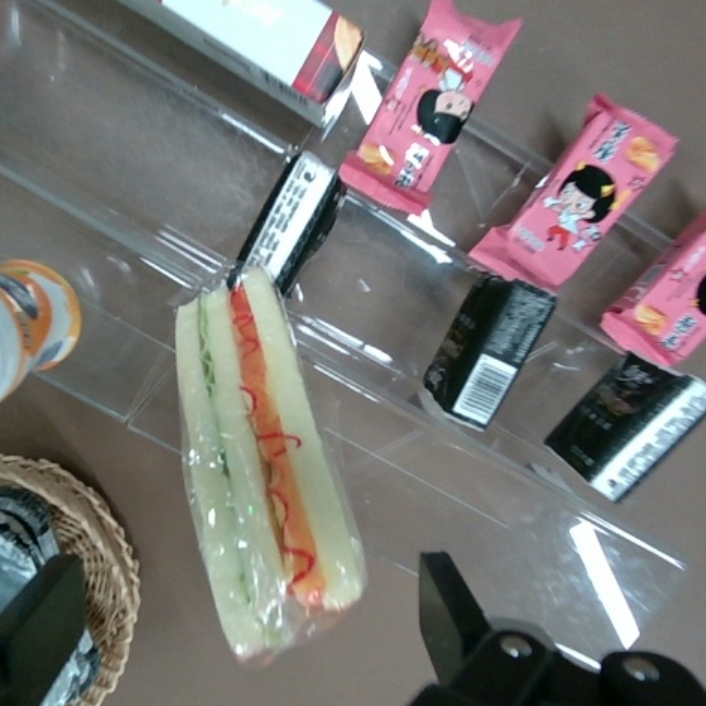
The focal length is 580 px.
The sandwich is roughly 0.053m across.
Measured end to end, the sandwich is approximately 0.146m.
